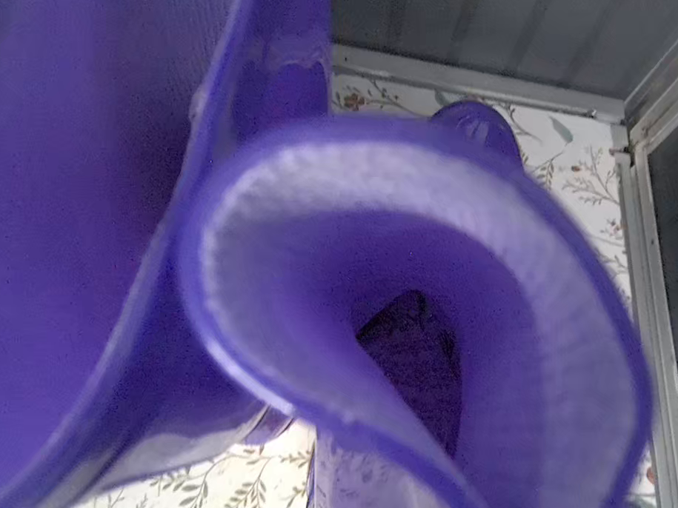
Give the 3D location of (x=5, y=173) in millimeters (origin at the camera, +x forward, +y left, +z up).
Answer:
(110, 60, 13)

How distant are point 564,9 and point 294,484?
386 millimetres

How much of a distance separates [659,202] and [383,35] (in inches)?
11.76

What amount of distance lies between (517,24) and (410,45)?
3.69 inches

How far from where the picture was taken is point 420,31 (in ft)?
1.411

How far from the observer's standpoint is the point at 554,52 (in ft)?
1.383

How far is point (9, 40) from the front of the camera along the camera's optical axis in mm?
106

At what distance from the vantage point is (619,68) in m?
0.423

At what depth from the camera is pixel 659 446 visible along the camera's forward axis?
1.107 ft

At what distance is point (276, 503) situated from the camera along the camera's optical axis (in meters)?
0.309

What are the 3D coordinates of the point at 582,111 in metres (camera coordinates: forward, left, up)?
(0.436, -0.229, 0.126)

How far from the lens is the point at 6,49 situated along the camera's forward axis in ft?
0.349

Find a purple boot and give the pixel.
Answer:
(547, 306)

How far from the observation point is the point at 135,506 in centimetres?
30.9

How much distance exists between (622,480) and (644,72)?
48.0 cm
